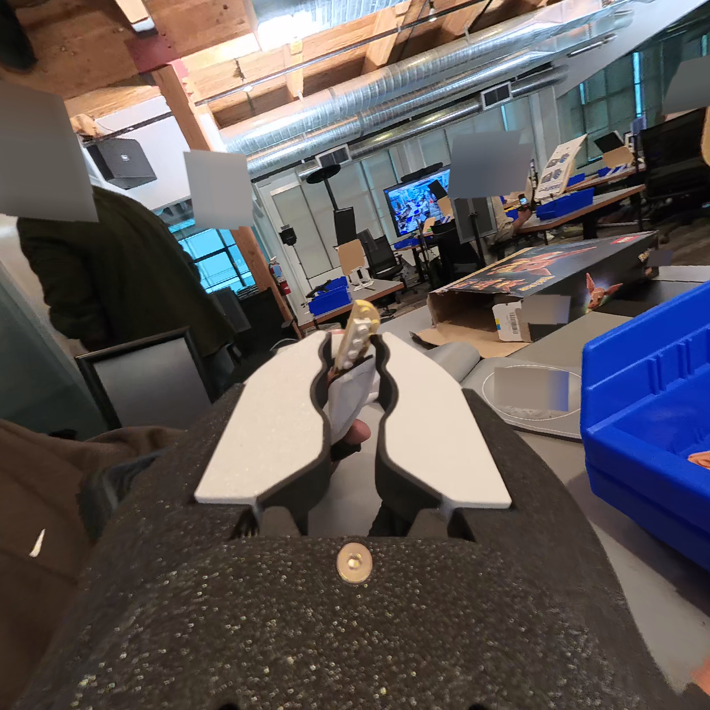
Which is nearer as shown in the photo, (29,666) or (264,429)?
(264,429)

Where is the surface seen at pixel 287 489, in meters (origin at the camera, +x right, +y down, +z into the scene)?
(-0.015, 0.030, 0.066)

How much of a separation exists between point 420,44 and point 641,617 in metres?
6.52

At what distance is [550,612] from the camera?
0.04 meters

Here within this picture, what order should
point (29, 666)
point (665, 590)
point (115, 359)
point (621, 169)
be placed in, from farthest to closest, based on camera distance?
point (621, 169) > point (115, 359) > point (29, 666) > point (665, 590)

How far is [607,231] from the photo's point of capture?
150.32 inches

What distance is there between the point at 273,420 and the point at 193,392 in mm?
844

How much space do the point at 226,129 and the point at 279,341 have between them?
327.3cm

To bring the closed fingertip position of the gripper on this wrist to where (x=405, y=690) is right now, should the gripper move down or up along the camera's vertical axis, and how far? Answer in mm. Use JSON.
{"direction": "down", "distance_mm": 52}

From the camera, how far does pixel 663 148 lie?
8.575ft

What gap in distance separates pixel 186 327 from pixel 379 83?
4924mm

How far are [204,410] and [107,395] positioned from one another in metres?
0.21

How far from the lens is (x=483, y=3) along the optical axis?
3765 millimetres

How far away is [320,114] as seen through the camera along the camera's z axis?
4.13m

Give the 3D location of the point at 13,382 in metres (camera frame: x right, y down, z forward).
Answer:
(-1.915, 0.155, 1.672)

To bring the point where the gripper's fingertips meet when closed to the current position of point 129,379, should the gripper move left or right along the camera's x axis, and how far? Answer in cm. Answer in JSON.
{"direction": "left", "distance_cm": 55.2}

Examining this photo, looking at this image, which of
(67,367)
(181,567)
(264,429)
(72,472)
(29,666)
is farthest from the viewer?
(67,367)

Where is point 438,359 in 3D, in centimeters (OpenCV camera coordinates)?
(12.2, 0.7, 43.4)

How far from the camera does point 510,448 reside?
76mm

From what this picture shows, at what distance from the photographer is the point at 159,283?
1.01m

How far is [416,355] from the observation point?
11.1 centimetres

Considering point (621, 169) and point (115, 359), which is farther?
point (621, 169)

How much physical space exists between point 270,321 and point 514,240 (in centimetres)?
208.1

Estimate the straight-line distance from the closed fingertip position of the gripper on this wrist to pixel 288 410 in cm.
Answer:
6.7

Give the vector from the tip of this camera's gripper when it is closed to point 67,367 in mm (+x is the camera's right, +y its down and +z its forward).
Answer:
(-1917, 89, 1842)

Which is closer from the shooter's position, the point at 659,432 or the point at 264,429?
the point at 264,429

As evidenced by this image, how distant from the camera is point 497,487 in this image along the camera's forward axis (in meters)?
0.07
